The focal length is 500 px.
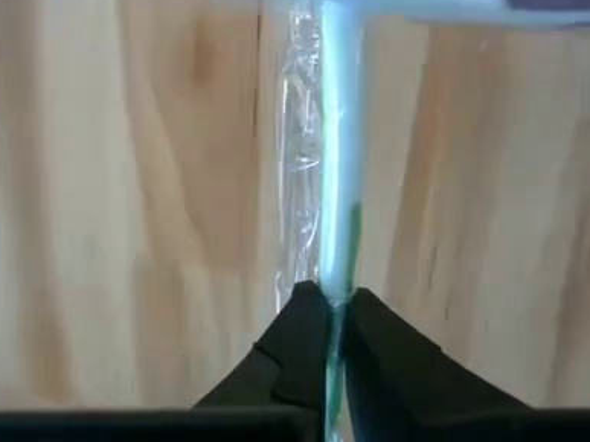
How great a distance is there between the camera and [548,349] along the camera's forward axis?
0.17 m

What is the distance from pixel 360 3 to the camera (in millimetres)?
130

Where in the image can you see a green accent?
[354, 229]

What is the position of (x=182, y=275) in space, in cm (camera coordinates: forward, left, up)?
(16.8, 3.9, -1.8)

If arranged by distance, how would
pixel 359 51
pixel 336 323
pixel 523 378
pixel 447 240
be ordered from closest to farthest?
pixel 336 323, pixel 359 51, pixel 447 240, pixel 523 378

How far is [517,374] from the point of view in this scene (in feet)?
0.58

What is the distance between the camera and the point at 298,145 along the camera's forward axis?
14.7cm

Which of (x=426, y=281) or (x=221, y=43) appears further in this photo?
(x=426, y=281)

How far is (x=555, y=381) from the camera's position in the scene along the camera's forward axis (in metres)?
0.18

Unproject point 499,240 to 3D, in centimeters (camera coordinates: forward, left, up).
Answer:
(15.6, -6.4, -0.6)

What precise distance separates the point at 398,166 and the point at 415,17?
0.04m

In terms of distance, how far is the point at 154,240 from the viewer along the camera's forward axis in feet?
0.53

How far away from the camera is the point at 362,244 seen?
0.522ft

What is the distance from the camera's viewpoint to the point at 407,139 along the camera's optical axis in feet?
0.47

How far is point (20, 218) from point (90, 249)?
2.5 cm

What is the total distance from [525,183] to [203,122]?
0.319ft

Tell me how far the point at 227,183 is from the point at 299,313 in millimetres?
72
